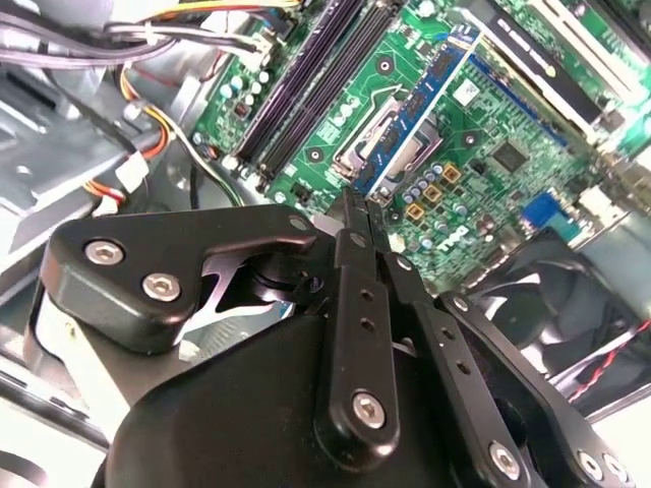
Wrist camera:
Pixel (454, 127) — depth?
Approx. 0.269 meters
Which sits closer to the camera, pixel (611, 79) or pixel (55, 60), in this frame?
Pixel (55, 60)
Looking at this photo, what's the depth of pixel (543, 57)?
Approx. 0.182 meters
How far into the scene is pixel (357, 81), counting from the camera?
Approx. 0.261 meters
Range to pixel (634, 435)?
Approx. 0.172 meters
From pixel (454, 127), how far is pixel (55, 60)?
Approx. 0.233 meters
